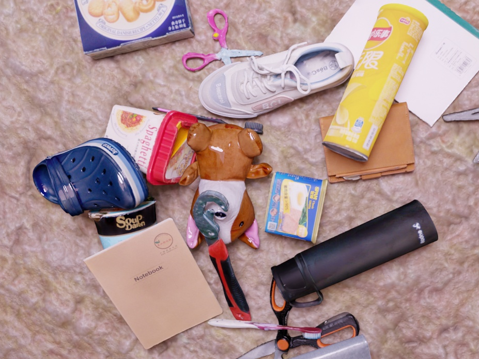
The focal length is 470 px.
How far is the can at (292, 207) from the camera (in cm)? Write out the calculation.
Edge pixels: (300, 175), (288, 236)
Real size parallel to the image plane ≈ 9.8 cm
Size in the image = √((300 - 288)² + (236 - 175)²) = 62 px
Depth = focal length · real size / size in the image = 470 · 9.8 / 62 = 74.3 cm
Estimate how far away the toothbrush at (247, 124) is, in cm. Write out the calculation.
Edge pixels: (153, 107), (262, 131)
Real size parallel to the image plane ≈ 18.3 cm
Size in the image = √((262 - 153)² + (131 - 107)²) = 112 px
Depth = focal length · real size / size in the image = 470 · 18.3 / 112 = 76.8 cm
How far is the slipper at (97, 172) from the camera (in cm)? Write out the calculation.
Edge pixels: (32, 178), (144, 178)
Real size parallel to the image plane ≈ 17.1 cm
Size in the image = 144 - 32 = 112 px
Depth = focal length · real size / size in the image = 470 · 17.1 / 112 = 71.8 cm
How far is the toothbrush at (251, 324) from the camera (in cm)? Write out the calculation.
Edge pixels: (207, 323), (320, 334)
Real size parallel to the image plane ≈ 18.5 cm
Size in the image = √((320 - 207)² + (334 - 323)²) = 114 px
Depth = focal length · real size / size in the image = 470 · 18.5 / 114 = 76.3 cm
